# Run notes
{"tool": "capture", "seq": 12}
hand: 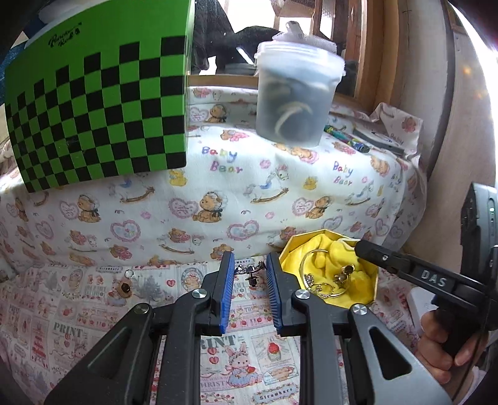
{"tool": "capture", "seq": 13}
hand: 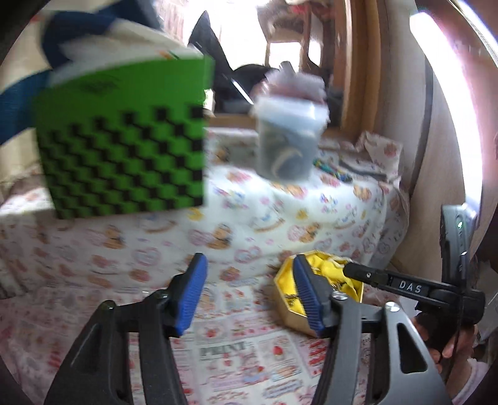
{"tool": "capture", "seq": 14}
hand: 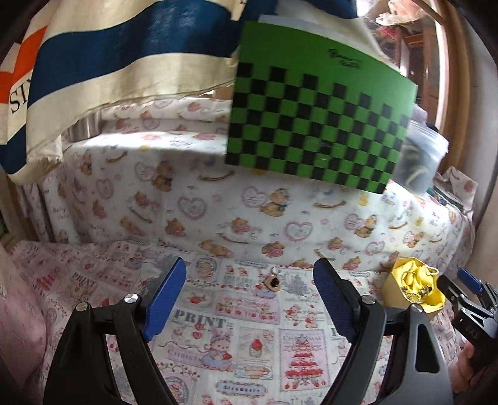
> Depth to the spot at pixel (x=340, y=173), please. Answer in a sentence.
I'd say 16.5 centimeters.
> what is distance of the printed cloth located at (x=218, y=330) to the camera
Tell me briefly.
About 15.9 centimeters from the camera.
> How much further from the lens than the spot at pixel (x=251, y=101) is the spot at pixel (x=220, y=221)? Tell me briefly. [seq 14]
Around 8.9 centimeters deeper.
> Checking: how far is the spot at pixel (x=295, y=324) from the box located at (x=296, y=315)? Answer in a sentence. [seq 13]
My estimate is 2.2 centimeters.
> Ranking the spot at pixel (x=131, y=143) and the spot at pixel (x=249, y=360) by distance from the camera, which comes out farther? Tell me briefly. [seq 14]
Looks like the spot at pixel (x=131, y=143).
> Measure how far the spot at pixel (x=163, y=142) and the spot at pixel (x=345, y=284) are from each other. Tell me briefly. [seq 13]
Looks like 27.1 centimeters.
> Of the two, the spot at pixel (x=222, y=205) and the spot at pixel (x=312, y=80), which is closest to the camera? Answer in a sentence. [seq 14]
The spot at pixel (x=312, y=80) is nearer the lens.
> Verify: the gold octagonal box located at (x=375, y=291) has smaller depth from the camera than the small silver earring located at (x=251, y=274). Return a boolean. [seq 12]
true
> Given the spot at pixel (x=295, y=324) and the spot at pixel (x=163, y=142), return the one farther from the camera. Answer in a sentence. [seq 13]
That would be the spot at pixel (x=295, y=324).
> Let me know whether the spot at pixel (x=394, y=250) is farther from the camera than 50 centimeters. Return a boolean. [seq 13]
false
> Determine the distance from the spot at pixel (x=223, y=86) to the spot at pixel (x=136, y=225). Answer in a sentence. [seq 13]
It comes to 46.4 centimeters.
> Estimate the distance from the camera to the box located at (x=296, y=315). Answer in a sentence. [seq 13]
It's about 18.7 centimeters away.
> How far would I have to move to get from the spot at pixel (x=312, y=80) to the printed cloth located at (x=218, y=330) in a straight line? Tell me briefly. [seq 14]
About 23.8 centimeters apart.
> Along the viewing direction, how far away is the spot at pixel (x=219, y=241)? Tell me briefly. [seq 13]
Depth: 22.5 centimeters.
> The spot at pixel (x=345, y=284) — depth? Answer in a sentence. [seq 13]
I'd say 22.5 centimeters.
